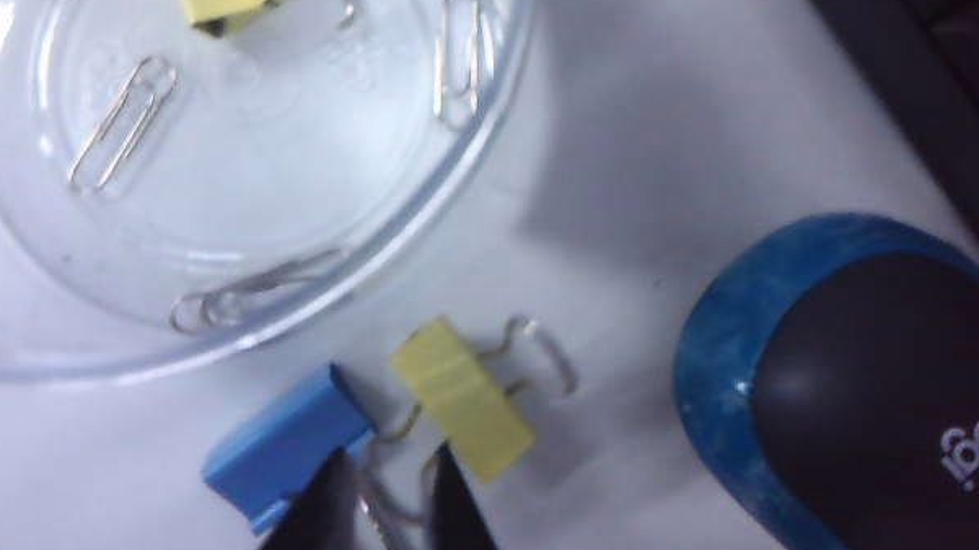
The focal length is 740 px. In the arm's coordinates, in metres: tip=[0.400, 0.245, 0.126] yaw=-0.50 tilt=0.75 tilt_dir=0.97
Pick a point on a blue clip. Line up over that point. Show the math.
Blue clip: pixel (287, 448)
Where the gripper would land: (398, 417)
Error right in the image ≈ -0.018 m
Error up in the image ≈ -0.004 m
Image right, in the arm's axes = (cos(yaw), sin(yaw)) = (cos(-0.50), sin(-0.50)) = (0.878, -0.479)
Image up, in the arm's axes = (-sin(yaw), cos(yaw)) = (0.479, 0.878)
Move = error right · image right + error up · image up = -0.018 · (0.878, -0.479) + (-0.004) · (0.479, 0.878) = (-0.018, 0.005) m
Target = tip + move = (0.400, 0.245) + (-0.018, 0.005) = (0.382, 0.250) m
Length of the move = √((-0.018)² + 0.005²) = 0.019 m
Lined up before the move (within 0.02 m)? 0.019 < 0.02, so yes
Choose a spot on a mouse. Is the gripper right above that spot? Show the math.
Mouse: pixel (841, 384)
Where the gripper would land: (398, 417)
Error right in the image ≈ 0.062 m
Error up in the image ≈ 0.010 m
Image right, in the arm's axes = (cos(yaw), sin(yaw)) = (cos(-0.50), sin(-0.50)) = (0.878, -0.479)
Image up, in the arm's axes = (-sin(yaw), cos(yaw)) = (0.479, 0.878)
Move = error right · image right + error up · image up = 0.062 · (0.878, -0.479) + 0.010 · (0.479, 0.878) = (0.059, -0.021) m
Target = tip + move = (0.400, 0.245) + (0.059, -0.021) = (0.459, 0.224) m
Length of the move = √(0.059² + (-0.021)²) = 0.063 m
Lined up (within 0.02 m)? 0.063 ≥ 0.02, so no
